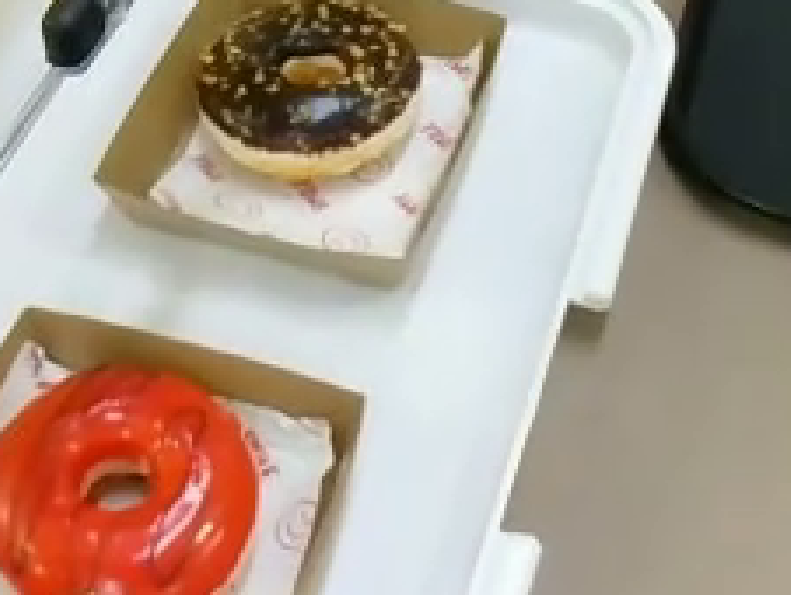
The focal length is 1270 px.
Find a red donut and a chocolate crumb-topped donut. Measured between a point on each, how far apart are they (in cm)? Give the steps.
Red donut: pixel (166, 551), depth ~ 38.5 cm
Chocolate crumb-topped donut: pixel (306, 89), depth ~ 51.8 cm
Offset across the image ~ 16.2 cm
Depth offset = 51.8 - 38.5 = 13.3 cm
Total distance = sqrt(offset across the image**2 + depth offset**2) = sqrt(16.2**2 + 13.3**2) = 21.0 cm
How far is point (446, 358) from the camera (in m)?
0.47
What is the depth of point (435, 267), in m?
0.49
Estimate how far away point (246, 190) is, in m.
0.51
